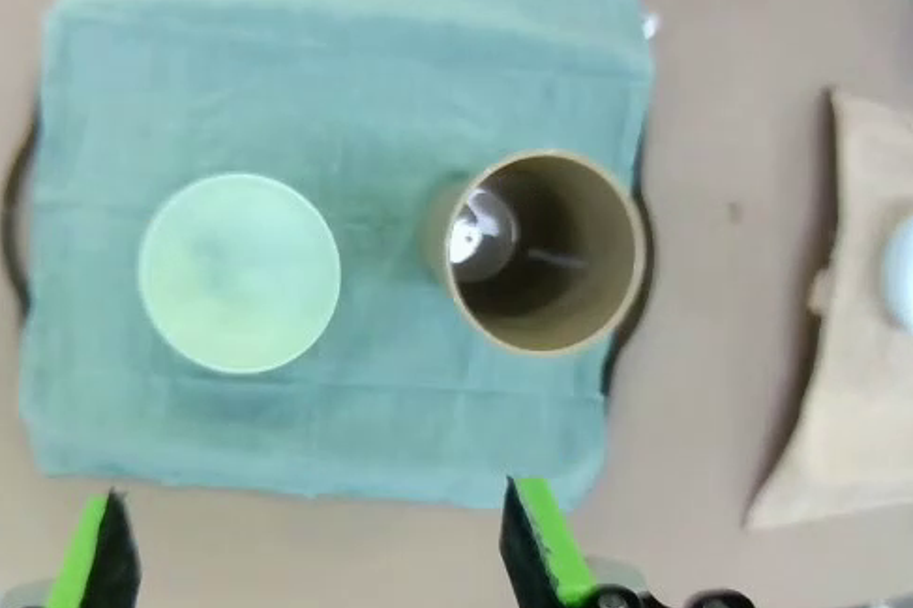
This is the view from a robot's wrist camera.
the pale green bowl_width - 117 mm
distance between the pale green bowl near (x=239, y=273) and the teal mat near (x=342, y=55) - 148 mm
